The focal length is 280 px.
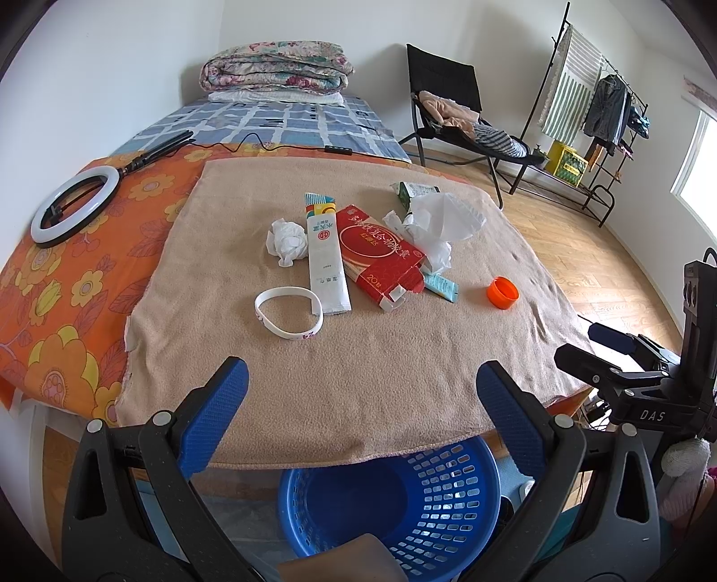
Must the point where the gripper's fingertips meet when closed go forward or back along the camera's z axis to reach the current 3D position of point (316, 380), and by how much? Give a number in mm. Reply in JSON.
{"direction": "forward", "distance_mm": 109}

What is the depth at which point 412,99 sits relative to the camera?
49.98 inches

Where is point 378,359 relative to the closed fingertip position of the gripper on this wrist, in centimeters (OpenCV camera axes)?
(1.9, 4.2, 13.7)

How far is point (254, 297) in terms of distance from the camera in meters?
0.282

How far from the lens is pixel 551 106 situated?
124.4 cm

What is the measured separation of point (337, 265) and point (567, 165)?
223.4 centimetres

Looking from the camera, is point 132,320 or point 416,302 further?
point 416,302

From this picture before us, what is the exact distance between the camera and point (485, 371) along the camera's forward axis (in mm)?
102

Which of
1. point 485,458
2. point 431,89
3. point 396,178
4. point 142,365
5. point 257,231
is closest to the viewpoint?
point 142,365

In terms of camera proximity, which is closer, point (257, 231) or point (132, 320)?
point (132, 320)

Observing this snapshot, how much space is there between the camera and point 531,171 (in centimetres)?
195.5

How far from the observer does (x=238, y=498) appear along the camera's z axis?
0.344 metres

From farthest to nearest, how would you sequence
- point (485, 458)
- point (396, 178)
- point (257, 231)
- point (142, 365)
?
1. point (396, 178)
2. point (257, 231)
3. point (485, 458)
4. point (142, 365)

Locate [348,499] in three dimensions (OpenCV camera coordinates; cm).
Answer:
(-2.0, 38.9, 38.4)

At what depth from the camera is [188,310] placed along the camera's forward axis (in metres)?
0.248

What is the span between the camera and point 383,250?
1.075 ft

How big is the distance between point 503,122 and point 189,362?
2.291 meters

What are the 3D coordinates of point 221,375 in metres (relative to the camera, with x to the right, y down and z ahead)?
(-0.052, 0.035, 0.091)

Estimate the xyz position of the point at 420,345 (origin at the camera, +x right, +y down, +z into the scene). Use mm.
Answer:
(66, 68, 290)

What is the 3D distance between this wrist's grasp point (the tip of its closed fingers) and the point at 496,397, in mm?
67

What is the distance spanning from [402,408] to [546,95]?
2148 mm

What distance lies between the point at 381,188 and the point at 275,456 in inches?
18.56

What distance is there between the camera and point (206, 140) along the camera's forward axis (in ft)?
2.063

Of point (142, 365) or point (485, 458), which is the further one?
point (485, 458)

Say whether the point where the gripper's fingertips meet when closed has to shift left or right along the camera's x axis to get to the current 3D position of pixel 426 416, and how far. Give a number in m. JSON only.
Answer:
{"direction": "right", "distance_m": 0.064}

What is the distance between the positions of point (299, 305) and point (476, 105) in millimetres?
1809

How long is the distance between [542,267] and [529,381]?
0.991ft
